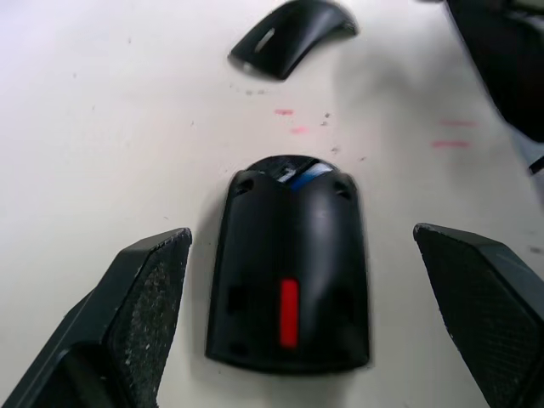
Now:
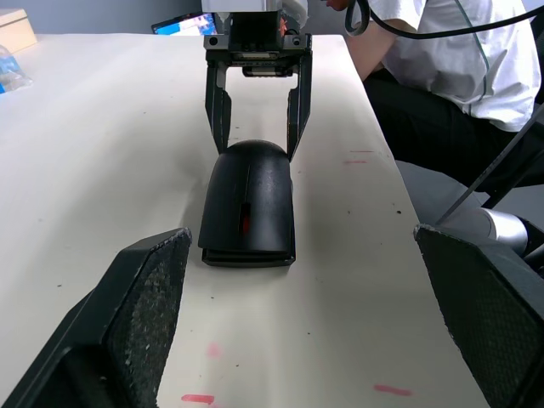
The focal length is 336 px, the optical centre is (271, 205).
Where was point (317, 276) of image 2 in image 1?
[412, 371]
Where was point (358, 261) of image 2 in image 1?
hidden
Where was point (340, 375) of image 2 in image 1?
out of view
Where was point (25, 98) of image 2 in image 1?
out of view
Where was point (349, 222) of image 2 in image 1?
hidden
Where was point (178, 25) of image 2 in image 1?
out of view
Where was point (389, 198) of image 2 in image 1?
[511, 208]
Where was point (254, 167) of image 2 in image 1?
moved
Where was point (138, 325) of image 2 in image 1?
on the gripper
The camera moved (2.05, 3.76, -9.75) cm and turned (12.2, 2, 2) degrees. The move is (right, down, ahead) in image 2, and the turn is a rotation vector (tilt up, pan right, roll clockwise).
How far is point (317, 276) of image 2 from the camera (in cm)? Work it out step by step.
In image 1: (412, 371)
Lens distortion: small
Corrected for the turn = (412, 371) rotated by (-12.2, -2, -2) degrees = (425, 463)
Disparity in y = 463 - 276 = 187 px
Pixels from centre = 463 - 205 = 258 px
Depth = (focal length * move down - pixels from centre * move ahead) / disparity = (336 * 3.76 - 258 * (-9.75)) / 187 = (1263.36 - (-2515.5)) / 187 = 3778.86 / 187 = 20.2 cm
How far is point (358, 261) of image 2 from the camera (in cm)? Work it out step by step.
In image 1: hidden, so can't triangulate
Estimated depth ~ 21.0 cm
